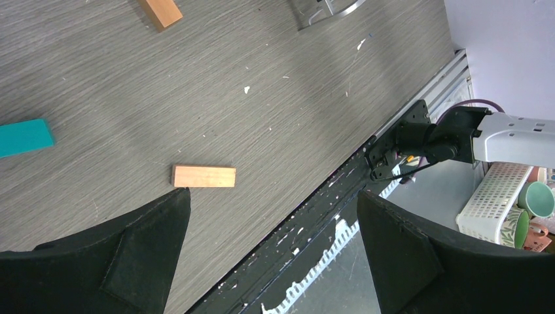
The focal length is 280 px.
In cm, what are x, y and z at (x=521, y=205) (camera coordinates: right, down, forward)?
(60.8, 11.7, 69.5)

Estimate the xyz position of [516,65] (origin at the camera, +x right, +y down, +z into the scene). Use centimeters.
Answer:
(52.7, -20.6, 61.7)

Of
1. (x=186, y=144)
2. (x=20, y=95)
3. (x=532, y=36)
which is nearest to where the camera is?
(x=20, y=95)

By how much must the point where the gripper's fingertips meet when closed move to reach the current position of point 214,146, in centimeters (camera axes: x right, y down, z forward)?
(-7.5, -3.4, 20.4)

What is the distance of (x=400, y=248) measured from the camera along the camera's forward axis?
0.096 metres

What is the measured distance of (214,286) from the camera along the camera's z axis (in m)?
0.378

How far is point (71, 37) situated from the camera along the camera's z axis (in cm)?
26.3

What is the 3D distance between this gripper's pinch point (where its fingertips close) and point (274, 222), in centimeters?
28.0

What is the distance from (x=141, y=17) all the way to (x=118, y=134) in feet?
0.406

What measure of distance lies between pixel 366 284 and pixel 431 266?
541 mm

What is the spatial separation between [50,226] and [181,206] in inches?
8.81

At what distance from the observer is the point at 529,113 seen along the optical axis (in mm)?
659

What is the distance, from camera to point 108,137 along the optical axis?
0.289 meters

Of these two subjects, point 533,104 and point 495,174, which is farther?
point 495,174

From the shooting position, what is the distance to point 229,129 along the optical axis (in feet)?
1.186

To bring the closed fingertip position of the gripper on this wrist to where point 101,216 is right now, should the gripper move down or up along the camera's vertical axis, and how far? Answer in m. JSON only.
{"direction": "down", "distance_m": 0.042}

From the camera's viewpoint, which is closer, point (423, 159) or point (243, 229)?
point (243, 229)

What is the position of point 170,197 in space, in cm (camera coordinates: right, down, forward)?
(-4.7, 1.7, 12.4)

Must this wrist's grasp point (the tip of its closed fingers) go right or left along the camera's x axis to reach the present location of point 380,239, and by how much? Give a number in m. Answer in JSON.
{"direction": "right", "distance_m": 0.044}

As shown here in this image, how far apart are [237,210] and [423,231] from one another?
0.315m

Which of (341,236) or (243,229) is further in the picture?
(341,236)

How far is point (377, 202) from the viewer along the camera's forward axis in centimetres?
12.0

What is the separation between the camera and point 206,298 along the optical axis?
1.218 feet

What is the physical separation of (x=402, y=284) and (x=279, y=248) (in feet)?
1.144

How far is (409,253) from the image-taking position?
0.296 feet

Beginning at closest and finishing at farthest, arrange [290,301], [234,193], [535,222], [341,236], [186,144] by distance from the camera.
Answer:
1. [186,144]
2. [234,193]
3. [290,301]
4. [341,236]
5. [535,222]

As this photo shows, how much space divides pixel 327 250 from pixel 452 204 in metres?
0.434
